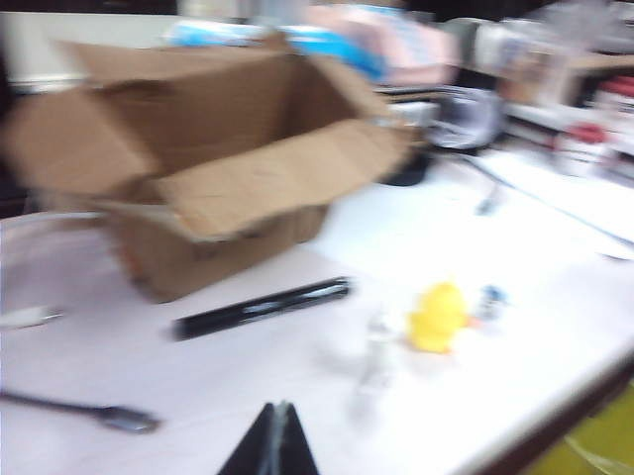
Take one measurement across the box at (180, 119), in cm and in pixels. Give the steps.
True span ~ 23.6 cm
Endpoints: (97, 46), (312, 236)
Span in pixels = sqrt((312 - 97)**2 + (236 - 46)**2) = 287 px
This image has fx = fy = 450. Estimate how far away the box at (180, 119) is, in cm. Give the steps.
Distance = focal length * true span / span in pixels = 450 * 23.6 / 287 = 37.0 cm
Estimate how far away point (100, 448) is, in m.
0.24
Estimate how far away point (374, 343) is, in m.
0.28
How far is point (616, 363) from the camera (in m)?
0.36
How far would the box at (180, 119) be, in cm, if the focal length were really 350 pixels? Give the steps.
Distance = focal length * true span / span in pixels = 350 * 23.6 / 287 = 28.8 cm
